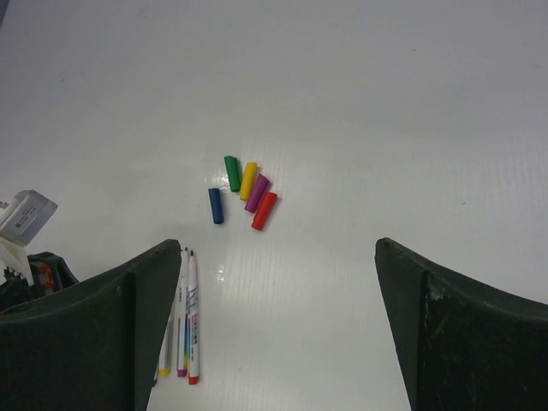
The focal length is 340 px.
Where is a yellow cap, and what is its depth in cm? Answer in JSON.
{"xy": [248, 180], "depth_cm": 35.9}
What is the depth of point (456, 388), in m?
0.082
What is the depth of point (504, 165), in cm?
28.0
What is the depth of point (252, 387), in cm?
31.6
